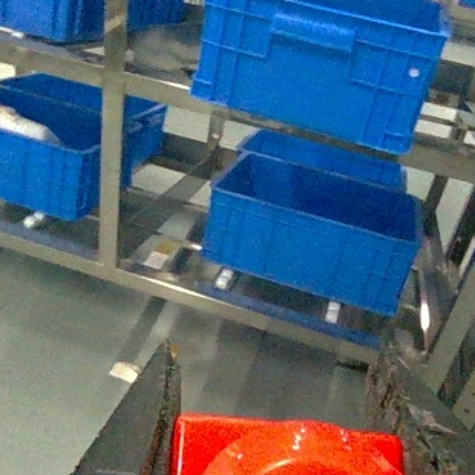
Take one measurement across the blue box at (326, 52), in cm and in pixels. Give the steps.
Physical size ≈ 30.9 cm
Edges: (206, 18), (429, 82)
Size in pixels = √((429 - 206)² + (82 - 18)²) = 232 px
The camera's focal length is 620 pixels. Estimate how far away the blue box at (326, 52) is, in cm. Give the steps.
Distance from the camera = focal length × physical size / size in pixels = 620 × 30.9 / 232 = 82.6 cm
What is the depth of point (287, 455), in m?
0.072
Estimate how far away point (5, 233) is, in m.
1.290
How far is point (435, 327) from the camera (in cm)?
125.1
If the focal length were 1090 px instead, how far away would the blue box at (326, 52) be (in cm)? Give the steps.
Distance from the camera = focal length × physical size / size in pixels = 1090 × 30.9 / 232 = 145.2 cm
